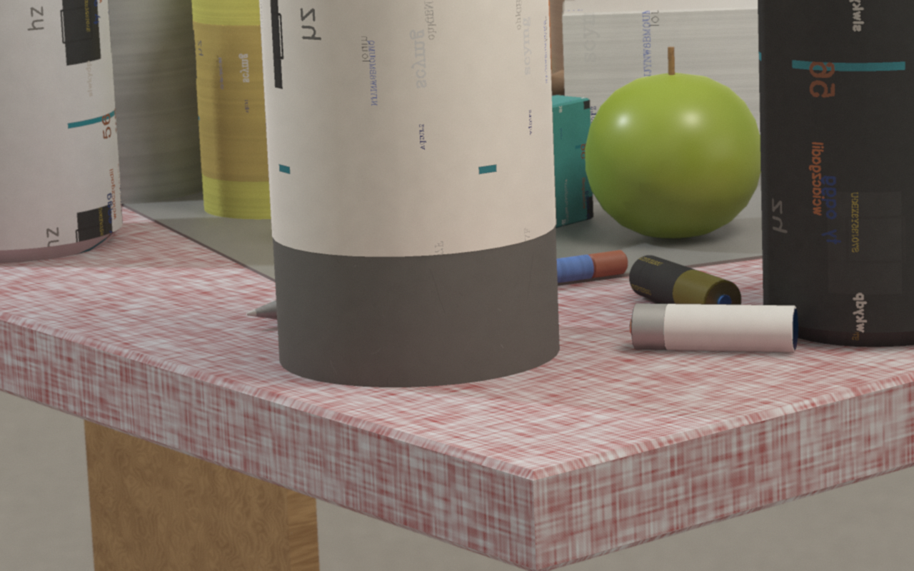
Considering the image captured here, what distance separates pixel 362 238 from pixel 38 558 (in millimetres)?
2480

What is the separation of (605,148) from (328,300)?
0.21 metres

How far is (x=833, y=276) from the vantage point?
874 mm

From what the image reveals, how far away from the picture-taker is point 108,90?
3.541ft

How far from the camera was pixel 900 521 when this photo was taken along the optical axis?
10.734ft

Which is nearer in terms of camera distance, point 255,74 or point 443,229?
point 443,229

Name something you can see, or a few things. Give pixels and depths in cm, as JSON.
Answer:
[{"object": "battery", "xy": [715, 327], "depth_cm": 87.6}]

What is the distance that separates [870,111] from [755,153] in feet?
0.58

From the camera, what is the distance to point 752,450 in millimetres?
808

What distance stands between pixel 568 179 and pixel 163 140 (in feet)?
0.61

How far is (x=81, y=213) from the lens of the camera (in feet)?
3.50

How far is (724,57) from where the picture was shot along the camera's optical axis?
46.51 inches

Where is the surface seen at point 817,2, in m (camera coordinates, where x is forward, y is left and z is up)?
(0.859, -0.108, 0.085)

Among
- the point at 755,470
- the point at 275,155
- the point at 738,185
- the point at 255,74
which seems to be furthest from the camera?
the point at 255,74

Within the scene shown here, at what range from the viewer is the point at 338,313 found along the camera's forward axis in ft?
2.81

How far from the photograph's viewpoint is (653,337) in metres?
0.88

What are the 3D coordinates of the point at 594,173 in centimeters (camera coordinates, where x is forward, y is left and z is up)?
(104.2, -5.0, 4.1)

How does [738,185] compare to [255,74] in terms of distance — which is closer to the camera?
[738,185]
